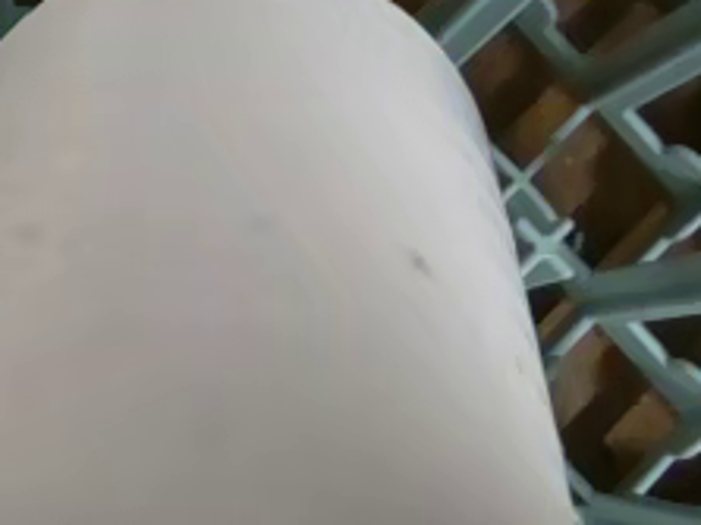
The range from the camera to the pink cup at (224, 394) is 0.070 meters.
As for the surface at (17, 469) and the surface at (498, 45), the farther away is the surface at (498, 45).
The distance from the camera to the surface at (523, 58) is 0.279 meters.
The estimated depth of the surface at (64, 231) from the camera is 0.081 meters.
